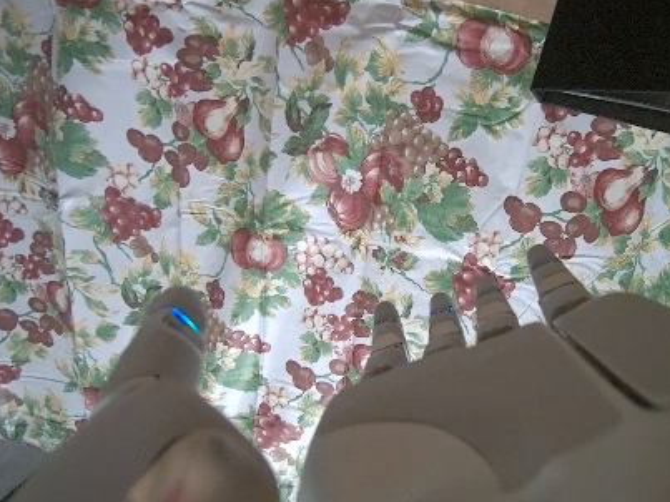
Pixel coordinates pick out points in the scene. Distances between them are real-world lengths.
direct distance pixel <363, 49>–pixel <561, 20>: 319 millimetres
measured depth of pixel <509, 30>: 460 millimetres
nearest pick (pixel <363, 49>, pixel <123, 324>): pixel <363, 49>
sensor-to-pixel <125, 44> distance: 567 millimetres
